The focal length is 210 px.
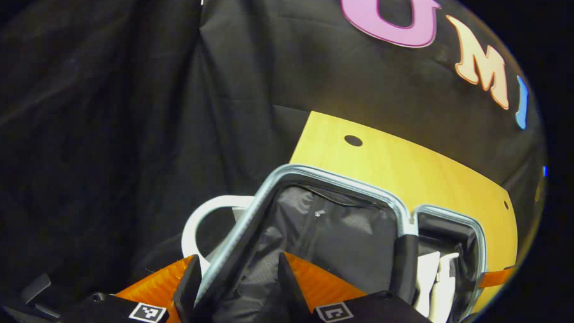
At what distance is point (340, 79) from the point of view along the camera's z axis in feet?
1.88

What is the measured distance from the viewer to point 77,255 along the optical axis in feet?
0.82

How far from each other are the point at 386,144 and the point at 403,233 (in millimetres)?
393

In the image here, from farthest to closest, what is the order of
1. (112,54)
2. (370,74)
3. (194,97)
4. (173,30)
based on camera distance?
1. (194,97)
2. (370,74)
3. (173,30)
4. (112,54)

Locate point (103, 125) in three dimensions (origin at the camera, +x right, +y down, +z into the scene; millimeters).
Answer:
(-394, -103, 307)

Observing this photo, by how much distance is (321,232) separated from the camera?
0.850ft

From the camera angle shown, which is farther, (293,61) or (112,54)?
(293,61)

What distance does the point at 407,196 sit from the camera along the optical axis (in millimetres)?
406

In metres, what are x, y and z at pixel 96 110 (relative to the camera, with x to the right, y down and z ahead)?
(-0.382, -0.134, 0.272)

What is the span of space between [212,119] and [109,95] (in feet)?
1.47

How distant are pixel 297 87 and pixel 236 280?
0.62 meters

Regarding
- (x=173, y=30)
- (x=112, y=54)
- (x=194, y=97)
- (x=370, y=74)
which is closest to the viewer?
(x=112, y=54)

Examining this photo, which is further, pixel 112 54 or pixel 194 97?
pixel 194 97

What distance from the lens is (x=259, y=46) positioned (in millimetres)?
548

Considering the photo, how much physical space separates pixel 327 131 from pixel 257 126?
0.32m

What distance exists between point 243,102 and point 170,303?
73.3 centimetres

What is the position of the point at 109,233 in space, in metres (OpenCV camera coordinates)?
(-0.510, 0.241, 0.389)

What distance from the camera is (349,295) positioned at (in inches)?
3.11

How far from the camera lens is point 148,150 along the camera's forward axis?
50.8 cm

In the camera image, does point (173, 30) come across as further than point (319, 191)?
Yes

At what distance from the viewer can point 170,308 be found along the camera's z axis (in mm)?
56

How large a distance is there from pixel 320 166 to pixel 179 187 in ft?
1.85

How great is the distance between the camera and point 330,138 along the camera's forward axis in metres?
0.56
